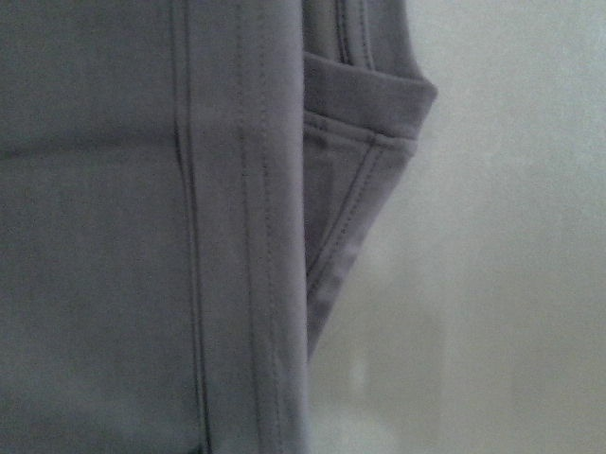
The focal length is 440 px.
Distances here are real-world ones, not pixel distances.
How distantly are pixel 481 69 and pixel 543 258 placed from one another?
7.2 cm

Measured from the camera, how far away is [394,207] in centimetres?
14.6

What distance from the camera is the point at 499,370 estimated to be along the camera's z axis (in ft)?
0.528

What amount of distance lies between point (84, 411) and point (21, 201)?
0.215 feet

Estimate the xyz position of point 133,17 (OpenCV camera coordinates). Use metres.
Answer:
(-0.049, -0.059, 0.125)

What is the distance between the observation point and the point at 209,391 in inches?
5.43

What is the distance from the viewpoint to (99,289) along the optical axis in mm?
132

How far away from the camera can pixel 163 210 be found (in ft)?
0.437

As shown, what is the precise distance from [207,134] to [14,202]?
59mm

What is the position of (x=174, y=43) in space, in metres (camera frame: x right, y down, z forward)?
(-0.038, -0.053, 0.128)

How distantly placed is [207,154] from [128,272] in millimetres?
43

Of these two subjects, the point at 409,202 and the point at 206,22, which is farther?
the point at 409,202

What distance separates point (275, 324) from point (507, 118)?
107 mm

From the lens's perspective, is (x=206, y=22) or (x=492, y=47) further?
(x=492, y=47)

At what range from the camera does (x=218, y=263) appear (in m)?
0.135

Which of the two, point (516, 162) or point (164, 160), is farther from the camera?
point (516, 162)

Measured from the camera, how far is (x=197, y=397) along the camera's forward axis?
0.455ft

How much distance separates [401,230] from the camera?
148 millimetres

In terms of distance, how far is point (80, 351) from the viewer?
0.434 feet

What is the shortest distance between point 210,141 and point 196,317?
0.054 meters

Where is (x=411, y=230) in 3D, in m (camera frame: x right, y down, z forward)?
(0.036, 0.002, 0.148)
